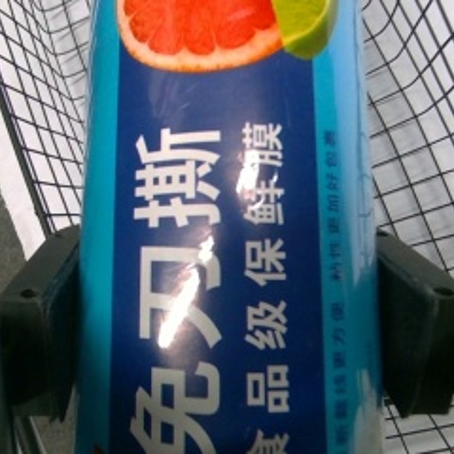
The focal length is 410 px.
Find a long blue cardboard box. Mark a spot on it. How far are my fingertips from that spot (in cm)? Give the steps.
Where the fingertips would meet: pixel (209, 254), depth: about 11.4 cm
Long blue cardboard box: pixel (227, 246), depth: about 6.3 cm
Ahead = object depth - fingertip depth = 6.3 - 11.4 = -5.1 cm
Right of the fingertips: about -0.1 cm
Down from the fingertips: about -0.4 cm
Distance = sqrt(ahead^2 + right^2 + down^2) = sqrt((-5.1)^2 + (-0.1)^2 + (-0.4)^2) = 5.1 cm
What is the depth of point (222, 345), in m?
0.062
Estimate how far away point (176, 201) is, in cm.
6.5
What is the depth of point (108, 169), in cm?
6.9
